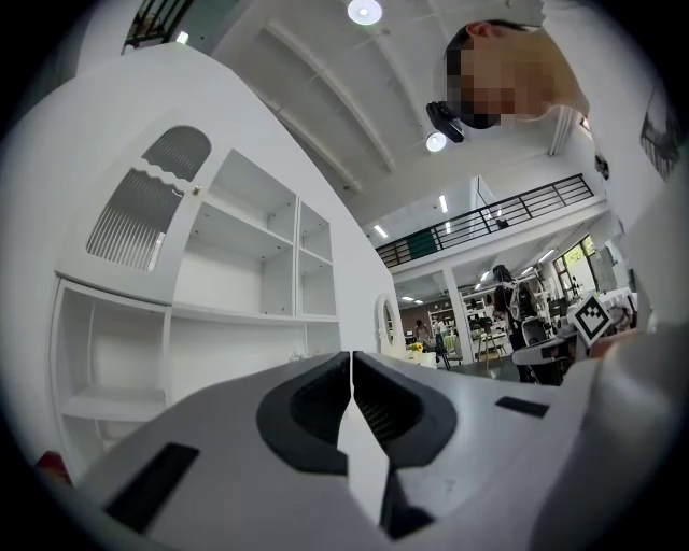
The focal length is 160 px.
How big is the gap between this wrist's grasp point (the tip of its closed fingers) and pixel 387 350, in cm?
171.0

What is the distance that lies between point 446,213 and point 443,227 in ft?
5.71

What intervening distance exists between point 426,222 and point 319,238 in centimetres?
573.6

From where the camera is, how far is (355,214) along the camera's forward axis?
18.456ft

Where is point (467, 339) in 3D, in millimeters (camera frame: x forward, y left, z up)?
(3093, -2770, -1520)

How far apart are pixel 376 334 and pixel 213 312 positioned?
154.2 cm

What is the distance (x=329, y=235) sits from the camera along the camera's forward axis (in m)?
0.99

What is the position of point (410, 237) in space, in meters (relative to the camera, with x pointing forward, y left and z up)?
(4.418, -1.805, 1.054)

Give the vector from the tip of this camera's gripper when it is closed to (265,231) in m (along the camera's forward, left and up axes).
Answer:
(0.463, 0.324, 0.215)

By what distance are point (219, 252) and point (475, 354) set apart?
4931mm

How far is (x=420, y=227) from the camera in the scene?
5.74m

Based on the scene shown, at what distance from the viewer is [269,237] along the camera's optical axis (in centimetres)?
60.7

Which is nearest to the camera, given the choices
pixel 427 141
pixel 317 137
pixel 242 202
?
pixel 242 202

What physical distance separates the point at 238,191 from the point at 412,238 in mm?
4541

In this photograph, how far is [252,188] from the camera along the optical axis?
0.70 meters

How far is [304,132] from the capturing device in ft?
11.69

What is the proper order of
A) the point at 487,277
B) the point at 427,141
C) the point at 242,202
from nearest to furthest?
the point at 242,202
the point at 427,141
the point at 487,277

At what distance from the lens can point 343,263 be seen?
149.1cm

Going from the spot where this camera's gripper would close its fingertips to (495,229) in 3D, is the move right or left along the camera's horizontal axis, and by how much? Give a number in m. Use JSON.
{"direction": "right", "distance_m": 3.802}

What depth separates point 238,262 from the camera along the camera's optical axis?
2.210 feet

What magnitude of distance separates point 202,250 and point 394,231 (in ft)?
20.13

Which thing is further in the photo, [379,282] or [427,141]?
[427,141]

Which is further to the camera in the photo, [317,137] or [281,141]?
[317,137]

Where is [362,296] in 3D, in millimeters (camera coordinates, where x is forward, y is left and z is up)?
(1606, -146, -227)

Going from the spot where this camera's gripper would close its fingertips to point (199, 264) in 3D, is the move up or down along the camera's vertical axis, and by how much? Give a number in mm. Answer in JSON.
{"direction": "up", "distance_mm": 92}

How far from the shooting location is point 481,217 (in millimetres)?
3468

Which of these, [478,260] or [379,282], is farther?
[478,260]
